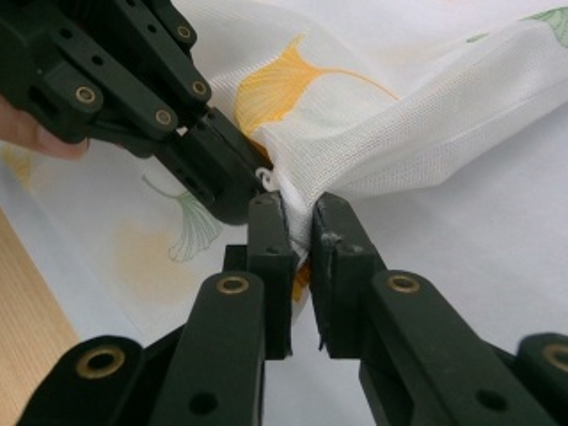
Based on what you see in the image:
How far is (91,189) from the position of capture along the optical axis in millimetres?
206

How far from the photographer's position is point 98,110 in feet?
0.325

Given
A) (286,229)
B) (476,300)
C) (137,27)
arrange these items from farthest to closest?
(476,300) → (137,27) → (286,229)

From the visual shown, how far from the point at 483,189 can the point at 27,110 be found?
0.169m

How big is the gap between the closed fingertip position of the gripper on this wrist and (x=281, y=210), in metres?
0.019

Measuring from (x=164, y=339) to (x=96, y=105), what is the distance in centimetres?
6.5

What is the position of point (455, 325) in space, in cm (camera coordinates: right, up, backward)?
(2.7, -1.8, -6.1)

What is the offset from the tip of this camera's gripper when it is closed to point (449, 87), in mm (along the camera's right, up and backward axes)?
(45, 45, -7)

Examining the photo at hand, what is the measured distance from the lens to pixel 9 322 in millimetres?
202

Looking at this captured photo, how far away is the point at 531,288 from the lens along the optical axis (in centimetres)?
14.7

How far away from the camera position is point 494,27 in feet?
0.652

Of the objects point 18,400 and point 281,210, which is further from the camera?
point 18,400

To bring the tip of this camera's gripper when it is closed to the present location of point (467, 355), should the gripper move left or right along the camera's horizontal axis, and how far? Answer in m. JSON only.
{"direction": "right", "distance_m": 0.021}

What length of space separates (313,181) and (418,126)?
0.039 m

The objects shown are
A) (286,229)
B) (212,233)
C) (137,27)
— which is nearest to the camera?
(286,229)

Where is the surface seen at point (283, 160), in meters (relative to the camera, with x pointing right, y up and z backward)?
(0.000, 0.015, -0.109)

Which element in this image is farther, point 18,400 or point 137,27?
point 18,400

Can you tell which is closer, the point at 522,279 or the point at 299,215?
the point at 299,215

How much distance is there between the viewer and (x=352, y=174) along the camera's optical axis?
0.111 m

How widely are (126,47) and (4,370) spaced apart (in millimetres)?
176

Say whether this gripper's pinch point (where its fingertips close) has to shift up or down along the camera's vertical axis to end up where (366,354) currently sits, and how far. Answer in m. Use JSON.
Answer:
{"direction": "down", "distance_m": 0.022}

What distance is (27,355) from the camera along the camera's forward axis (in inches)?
7.55

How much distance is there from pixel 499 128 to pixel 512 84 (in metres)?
0.016

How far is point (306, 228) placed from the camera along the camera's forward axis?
0.324 ft

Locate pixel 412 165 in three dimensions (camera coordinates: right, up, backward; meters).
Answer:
(0.043, 0.016, -0.131)

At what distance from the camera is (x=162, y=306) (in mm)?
171

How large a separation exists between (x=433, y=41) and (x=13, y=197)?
0.810 ft
